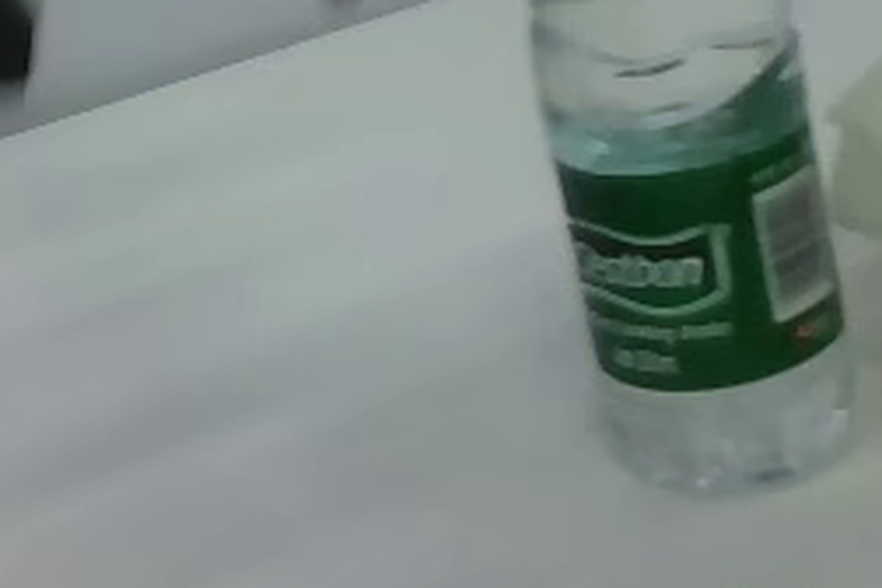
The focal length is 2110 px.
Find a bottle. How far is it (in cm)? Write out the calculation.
Position in the image: (670, 78)
Edge pixels: (548, 122), (799, 73)
Apparent size = sqrt((799 - 548)^2 + (122 - 73)^2) = 256 px
Real size ≈ 5.6 cm
Depth = focal length * real size / apparent size = 2110 * 5.6 / 256 = 46.2 cm
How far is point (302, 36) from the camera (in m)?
0.93
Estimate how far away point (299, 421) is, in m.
0.56
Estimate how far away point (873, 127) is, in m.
0.55
